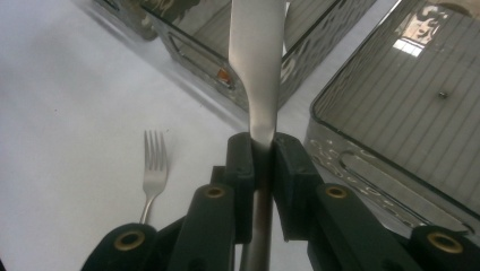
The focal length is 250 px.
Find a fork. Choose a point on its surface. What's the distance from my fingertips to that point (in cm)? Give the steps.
Where the fingertips would meet: at (259, 150), depth: about 11.2 cm
Fork: at (155, 174), depth: about 24.4 cm
Ahead = object depth - fingertip depth = 24.4 - 11.2 = 13.2 cm
Right of the fingertips: about -9.2 cm
Down from the fingertips: about 3.2 cm
Distance = sqrt(ahead^2 + right^2 + down^2) = sqrt(13.2^2 + (-9.2)^2 + 3.2^2) = 16.4 cm
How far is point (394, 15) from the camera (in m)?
0.212
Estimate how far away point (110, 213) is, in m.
0.235
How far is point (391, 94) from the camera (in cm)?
24.4
